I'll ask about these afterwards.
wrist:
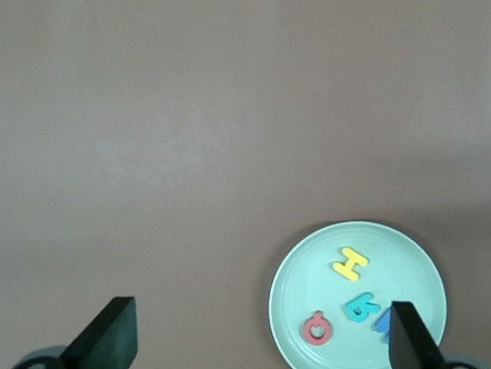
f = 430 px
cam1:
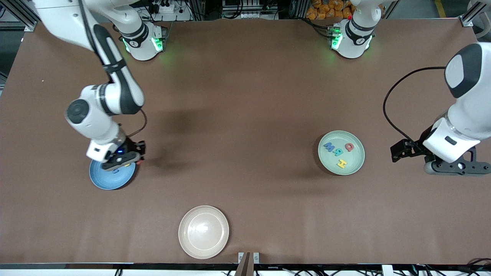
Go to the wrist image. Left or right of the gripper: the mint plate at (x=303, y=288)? Right.
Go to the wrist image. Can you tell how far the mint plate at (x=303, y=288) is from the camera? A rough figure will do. 51 cm.
